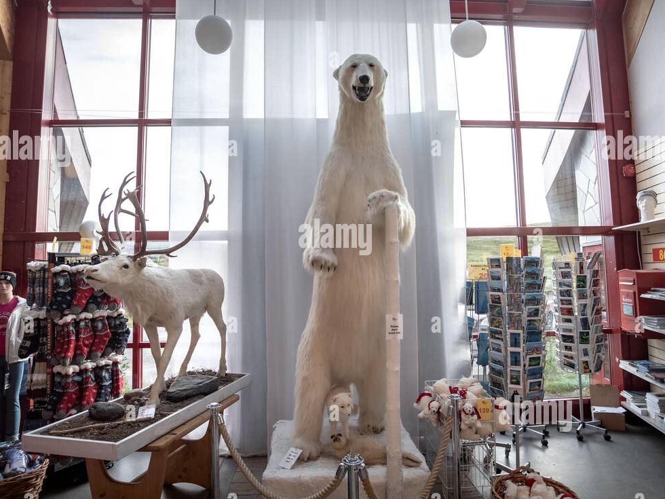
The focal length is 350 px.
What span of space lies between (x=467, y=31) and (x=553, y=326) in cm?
294

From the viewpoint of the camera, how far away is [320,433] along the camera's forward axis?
6.45 ft

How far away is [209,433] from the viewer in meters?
2.23

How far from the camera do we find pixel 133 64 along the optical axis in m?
3.93

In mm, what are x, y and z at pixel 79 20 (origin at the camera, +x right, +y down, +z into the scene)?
(-2746, -2461, 3983)

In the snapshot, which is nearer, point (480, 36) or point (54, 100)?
point (480, 36)

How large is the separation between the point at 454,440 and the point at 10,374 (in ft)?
10.9

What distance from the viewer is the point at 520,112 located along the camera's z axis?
3837 millimetres

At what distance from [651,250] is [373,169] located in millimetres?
3282

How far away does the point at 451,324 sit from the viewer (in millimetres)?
2987

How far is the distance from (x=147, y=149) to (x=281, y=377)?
2.73 metres

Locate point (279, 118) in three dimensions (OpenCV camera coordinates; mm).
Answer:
(-457, -1115, 3102)

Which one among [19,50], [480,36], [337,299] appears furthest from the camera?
[19,50]

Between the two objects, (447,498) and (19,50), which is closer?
(447,498)

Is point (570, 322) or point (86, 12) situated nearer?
point (570, 322)

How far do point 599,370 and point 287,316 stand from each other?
298cm

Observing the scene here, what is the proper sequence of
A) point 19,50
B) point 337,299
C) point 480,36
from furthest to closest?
point 19,50 > point 480,36 > point 337,299

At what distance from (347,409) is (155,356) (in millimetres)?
1248

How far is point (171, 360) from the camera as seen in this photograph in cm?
285

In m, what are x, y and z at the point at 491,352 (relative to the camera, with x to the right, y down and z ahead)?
(1.49, 0.97, 3.22)

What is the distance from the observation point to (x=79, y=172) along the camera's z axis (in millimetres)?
3731

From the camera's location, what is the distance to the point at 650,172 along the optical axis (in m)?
3.47

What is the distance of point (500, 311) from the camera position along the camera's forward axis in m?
3.17
